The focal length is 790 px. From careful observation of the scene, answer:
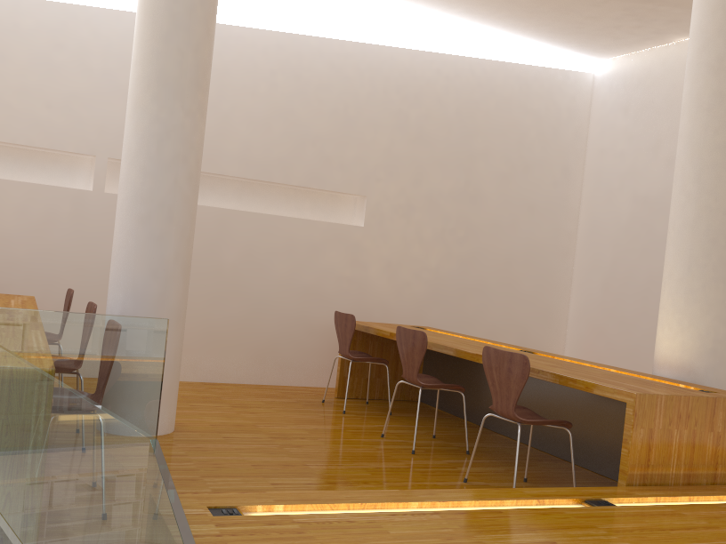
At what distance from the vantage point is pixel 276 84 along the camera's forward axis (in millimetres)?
6343

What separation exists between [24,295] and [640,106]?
5.27 m

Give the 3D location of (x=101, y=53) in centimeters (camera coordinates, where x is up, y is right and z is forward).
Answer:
(160, -192, 580)

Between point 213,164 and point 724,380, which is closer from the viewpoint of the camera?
point 724,380

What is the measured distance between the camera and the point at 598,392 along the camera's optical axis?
3.43 meters

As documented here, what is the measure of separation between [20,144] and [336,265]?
2.58m

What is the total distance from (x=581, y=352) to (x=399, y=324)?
5.95 feet

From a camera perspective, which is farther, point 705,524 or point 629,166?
point 629,166

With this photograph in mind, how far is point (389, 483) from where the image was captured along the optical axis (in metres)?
3.74

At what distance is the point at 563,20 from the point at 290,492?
5.11 metres

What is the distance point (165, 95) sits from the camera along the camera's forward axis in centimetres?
414

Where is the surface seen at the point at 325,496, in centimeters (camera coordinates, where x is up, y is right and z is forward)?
(-74, -13, 260)

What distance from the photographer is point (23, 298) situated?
496cm

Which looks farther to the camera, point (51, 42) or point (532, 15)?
point (532, 15)

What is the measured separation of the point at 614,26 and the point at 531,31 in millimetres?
717

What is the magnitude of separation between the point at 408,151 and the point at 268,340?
2025 mm

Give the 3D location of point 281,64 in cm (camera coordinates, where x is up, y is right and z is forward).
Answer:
(167, -65, 635)

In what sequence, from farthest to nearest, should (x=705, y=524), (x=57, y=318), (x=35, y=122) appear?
(x=35, y=122), (x=705, y=524), (x=57, y=318)

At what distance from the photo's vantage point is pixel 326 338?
6603mm

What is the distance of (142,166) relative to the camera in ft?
13.6

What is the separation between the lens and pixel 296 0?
6509 millimetres

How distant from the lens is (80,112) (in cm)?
576

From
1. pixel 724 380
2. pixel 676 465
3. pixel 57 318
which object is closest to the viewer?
pixel 57 318
